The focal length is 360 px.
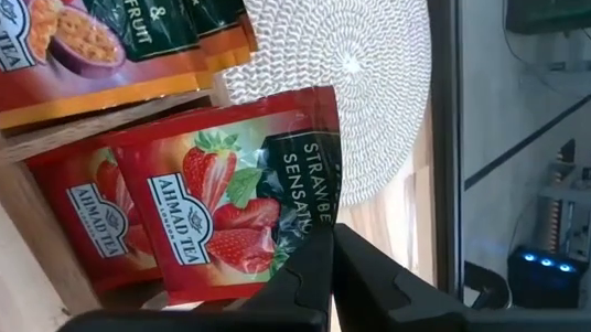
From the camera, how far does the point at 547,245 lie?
313.8cm

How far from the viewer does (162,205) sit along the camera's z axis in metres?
0.113

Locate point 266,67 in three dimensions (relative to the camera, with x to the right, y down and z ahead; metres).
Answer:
(-0.016, -0.053, 0.194)

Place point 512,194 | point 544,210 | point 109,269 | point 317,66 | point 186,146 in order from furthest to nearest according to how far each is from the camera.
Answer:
1. point 544,210
2. point 512,194
3. point 317,66
4. point 109,269
5. point 186,146

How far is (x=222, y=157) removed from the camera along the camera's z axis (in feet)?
0.347

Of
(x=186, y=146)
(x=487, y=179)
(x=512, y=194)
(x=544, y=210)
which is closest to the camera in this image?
(x=186, y=146)

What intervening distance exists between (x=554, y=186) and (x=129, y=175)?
12.192 ft

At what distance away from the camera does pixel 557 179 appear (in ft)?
10.286

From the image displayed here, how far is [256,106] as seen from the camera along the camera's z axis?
10.1 centimetres

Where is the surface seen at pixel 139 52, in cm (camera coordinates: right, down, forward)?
(-4.6, -3.3, 10.5)

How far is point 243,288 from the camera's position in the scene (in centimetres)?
12.0

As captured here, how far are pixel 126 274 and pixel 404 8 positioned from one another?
0.816 ft

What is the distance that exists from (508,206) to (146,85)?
3.079 metres

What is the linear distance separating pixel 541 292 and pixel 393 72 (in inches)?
132.59

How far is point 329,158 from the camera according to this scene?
0.102 m

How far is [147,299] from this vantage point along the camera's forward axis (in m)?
0.138

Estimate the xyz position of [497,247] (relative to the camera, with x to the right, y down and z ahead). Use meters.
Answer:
(1.535, 0.619, 2.687)

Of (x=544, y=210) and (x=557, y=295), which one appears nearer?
(x=557, y=295)

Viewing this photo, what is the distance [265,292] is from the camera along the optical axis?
0.064 m

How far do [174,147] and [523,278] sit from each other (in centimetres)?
348.1

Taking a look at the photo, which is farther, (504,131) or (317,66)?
(504,131)

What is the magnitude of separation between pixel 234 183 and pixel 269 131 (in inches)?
0.77

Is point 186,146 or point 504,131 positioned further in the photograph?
point 504,131
